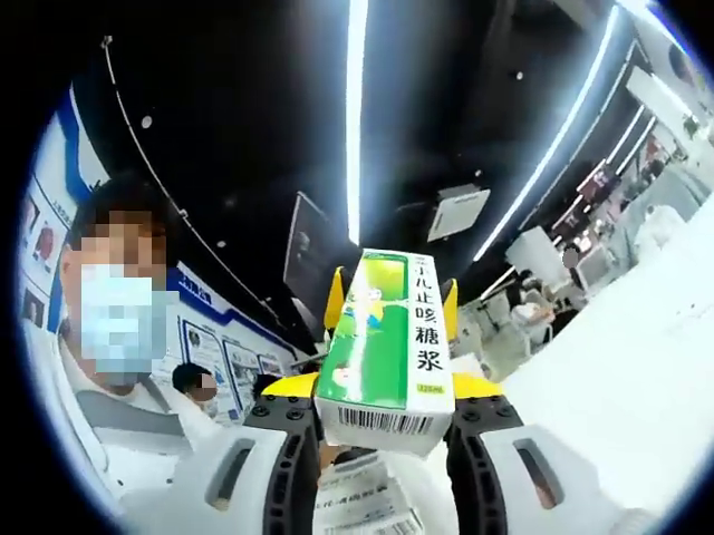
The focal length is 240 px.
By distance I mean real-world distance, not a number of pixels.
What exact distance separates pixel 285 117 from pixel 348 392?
2018 millimetres

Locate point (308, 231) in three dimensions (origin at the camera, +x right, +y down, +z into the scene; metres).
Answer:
(-0.269, -0.151, 0.854)

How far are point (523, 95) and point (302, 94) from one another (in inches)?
96.79

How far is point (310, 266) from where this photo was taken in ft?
3.182

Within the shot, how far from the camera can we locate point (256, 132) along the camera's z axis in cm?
146.1

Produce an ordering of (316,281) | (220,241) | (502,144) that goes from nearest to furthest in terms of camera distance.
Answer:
1. (316,281)
2. (220,241)
3. (502,144)

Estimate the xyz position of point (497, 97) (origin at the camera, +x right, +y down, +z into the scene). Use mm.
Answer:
(1277, -1909, 1839)

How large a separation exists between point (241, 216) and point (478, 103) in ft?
8.971

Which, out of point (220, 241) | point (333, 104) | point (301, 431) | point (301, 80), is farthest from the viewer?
point (220, 241)

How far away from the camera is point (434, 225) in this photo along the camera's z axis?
3350mm

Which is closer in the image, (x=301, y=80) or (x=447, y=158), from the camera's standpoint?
(x=301, y=80)

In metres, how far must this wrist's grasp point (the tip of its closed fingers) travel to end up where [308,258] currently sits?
0.884

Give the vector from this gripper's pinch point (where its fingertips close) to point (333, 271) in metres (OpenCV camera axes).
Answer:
(-0.189, -0.056, 0.756)

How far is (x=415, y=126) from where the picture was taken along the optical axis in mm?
1979

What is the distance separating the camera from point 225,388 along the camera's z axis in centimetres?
191.6

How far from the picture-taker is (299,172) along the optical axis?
197.5cm

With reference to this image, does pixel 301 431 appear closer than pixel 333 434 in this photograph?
Yes

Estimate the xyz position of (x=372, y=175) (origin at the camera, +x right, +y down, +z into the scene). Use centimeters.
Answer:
(-8.7, -101.2, 236.0)

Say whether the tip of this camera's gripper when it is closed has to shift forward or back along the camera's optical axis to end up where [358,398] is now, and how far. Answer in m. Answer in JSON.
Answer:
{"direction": "back", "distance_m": 0.048}

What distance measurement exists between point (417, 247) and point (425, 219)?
2.194 feet

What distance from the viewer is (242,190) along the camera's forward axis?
184.5 cm

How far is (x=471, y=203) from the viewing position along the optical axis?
3160 mm

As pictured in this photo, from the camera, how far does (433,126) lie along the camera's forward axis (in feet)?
6.665

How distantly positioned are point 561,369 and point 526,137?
133.58 inches

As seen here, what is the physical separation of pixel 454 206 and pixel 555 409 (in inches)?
125.25

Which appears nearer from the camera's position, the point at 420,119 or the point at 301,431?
the point at 301,431

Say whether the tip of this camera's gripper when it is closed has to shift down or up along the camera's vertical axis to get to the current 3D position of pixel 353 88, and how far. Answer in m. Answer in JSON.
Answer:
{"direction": "up", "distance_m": 1.359}
